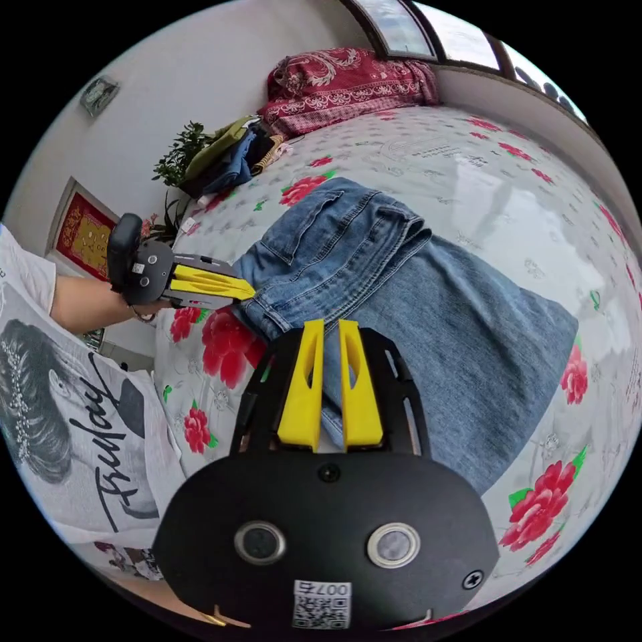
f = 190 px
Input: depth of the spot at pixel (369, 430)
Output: 61 mm
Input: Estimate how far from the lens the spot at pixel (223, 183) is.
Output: 544 mm
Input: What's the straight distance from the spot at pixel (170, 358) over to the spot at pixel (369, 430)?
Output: 442 mm
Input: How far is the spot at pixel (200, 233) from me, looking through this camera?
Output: 521 mm
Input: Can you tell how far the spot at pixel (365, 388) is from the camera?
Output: 75 mm
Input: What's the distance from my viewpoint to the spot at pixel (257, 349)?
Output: 248 mm
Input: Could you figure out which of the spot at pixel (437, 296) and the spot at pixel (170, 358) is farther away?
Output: the spot at pixel (170, 358)
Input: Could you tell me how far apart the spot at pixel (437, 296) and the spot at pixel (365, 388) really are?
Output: 167 mm
